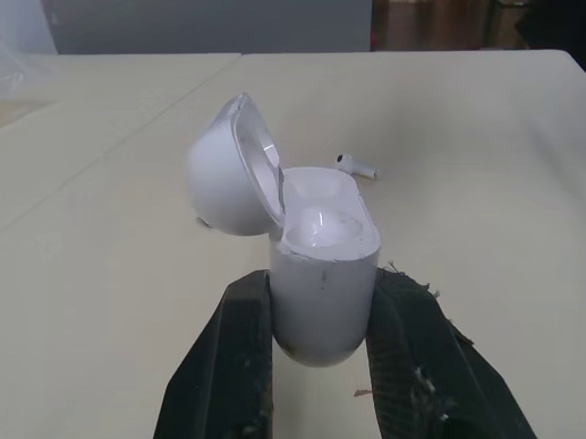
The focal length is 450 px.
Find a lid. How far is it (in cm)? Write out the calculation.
Location: (234, 170)
Edge pixels: (219, 114), (247, 235)
Span in pixels = sqrt((247 - 219)**2 + (235 - 114)**2) = 124 px
True span ~ 2.3 cm
Depth = focal length * true span / span in pixels = 450 * 2.3 / 124 = 8.3 cm
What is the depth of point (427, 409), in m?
0.060
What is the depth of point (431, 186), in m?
0.272
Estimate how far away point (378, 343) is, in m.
0.080
